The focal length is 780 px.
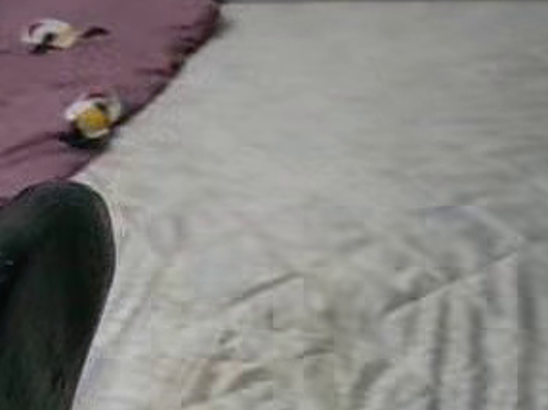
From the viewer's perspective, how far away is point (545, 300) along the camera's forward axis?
2.194ft

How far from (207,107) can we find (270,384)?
52.2cm

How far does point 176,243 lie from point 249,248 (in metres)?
0.078

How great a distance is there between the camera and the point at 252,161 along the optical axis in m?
0.926

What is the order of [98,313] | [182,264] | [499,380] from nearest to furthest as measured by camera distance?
[98,313], [499,380], [182,264]

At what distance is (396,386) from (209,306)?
194 millimetres

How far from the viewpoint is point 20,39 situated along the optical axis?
1240 millimetres

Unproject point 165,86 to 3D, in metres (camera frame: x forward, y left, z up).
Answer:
(1.138, 0.158, 0.173)

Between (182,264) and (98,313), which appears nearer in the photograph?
(98,313)

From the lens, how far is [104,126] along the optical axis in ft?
3.289

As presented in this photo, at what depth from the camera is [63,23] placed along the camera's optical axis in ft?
4.174

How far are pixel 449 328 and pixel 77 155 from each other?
525 millimetres

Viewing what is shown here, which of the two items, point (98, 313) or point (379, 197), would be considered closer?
point (98, 313)

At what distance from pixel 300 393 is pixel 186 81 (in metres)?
0.650

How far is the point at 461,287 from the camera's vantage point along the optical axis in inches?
27.37

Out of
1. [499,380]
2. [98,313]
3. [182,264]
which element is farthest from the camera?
[182,264]

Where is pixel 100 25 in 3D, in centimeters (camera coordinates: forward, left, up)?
(126.3, 28.1, 29.1)

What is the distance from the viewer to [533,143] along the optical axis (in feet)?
2.917

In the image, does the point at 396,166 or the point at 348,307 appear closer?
the point at 348,307

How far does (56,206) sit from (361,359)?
571mm

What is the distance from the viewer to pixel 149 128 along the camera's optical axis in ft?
3.379

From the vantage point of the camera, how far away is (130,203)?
879 millimetres

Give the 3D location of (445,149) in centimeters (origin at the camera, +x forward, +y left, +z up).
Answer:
(90.2, -20.1, 6.5)
